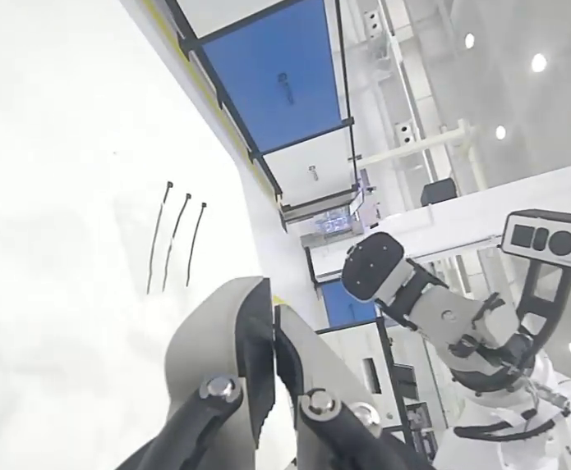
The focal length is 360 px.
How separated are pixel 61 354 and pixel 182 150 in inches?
13.56

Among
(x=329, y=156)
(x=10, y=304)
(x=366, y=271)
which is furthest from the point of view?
(x=329, y=156)

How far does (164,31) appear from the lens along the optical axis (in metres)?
1.739

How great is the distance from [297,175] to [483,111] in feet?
9.122

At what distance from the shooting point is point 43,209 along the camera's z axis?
0.232m

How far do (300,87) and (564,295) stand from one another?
2150mm

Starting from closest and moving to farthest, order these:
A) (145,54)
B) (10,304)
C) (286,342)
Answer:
1. (286,342)
2. (10,304)
3. (145,54)

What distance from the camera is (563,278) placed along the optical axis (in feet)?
0.910

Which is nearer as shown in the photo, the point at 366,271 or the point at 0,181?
the point at 0,181

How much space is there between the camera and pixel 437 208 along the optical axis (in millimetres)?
3306

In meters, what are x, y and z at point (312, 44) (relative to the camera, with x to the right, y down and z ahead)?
(0.124, -0.941, 2.034)

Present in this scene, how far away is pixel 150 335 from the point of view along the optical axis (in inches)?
12.03

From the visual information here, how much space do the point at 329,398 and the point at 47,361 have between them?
0.194 meters

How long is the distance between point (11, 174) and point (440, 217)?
3.400 metres

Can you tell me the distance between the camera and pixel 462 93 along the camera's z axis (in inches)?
189.89

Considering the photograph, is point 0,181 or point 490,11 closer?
point 0,181

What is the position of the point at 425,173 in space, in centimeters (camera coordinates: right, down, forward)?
(165.4, -67.2, 462.9)

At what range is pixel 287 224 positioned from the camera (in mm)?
3733

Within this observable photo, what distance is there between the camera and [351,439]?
7.3 centimetres

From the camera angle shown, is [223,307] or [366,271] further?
[366,271]

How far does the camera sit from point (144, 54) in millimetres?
456

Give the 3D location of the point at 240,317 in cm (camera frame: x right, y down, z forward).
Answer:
(-1.4, 2.5, 10.4)

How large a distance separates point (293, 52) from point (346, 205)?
1.755 metres
